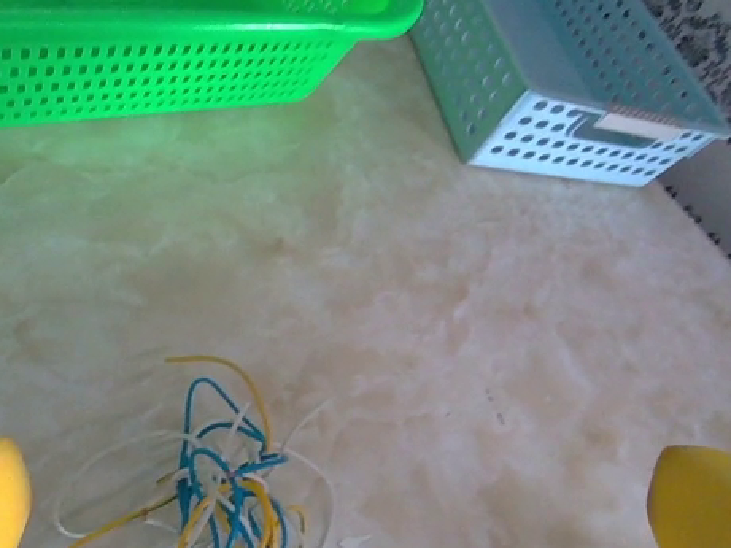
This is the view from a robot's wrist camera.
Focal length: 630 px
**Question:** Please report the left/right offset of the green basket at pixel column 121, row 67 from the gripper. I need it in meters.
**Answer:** Left by 0.102 m.

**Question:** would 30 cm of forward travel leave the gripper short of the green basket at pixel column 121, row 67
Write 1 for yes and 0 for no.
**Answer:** 0

